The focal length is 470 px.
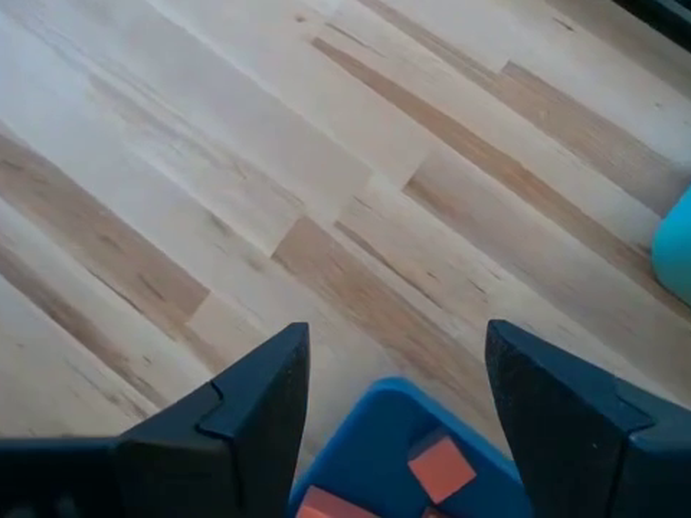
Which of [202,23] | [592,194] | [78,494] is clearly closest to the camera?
[78,494]

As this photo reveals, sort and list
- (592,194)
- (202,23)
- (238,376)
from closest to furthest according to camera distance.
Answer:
1. (238,376)
2. (592,194)
3. (202,23)

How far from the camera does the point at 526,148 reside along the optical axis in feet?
1.015

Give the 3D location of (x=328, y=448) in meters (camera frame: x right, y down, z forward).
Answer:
(-0.011, 0.127, 0.314)

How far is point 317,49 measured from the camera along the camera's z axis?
0.328 metres

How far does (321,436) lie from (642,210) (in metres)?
0.260

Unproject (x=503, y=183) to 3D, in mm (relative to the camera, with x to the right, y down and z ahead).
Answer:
(105, -50, 310)

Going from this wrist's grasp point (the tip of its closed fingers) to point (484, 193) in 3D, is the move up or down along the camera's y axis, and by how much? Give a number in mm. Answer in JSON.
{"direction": "up", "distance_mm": 63}

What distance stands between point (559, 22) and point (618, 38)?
0.131 ft

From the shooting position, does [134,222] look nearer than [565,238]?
No

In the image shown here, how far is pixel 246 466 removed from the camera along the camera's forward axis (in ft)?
0.213

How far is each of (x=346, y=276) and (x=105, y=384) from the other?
189 mm

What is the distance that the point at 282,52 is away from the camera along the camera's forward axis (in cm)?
33.1

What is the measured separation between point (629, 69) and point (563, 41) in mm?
47

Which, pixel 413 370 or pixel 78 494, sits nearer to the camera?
pixel 78 494

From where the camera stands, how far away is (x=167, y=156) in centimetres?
33.9

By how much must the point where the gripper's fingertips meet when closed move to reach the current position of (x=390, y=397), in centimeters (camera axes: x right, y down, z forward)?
(1.7, 7.3, 20.2)

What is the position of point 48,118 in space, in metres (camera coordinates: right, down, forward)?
(-0.219, -0.104, 0.351)

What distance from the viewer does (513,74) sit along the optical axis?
0.312 metres

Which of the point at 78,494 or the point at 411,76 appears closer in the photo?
the point at 78,494

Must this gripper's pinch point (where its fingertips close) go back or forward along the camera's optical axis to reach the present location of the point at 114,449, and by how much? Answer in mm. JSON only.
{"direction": "back", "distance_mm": 72}

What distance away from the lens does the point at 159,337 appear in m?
0.334

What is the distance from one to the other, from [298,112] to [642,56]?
233 millimetres

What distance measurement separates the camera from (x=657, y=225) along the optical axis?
29.8 centimetres

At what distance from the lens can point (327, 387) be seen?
319 millimetres

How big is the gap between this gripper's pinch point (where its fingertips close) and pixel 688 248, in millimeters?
208

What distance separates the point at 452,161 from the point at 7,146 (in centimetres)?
32.6
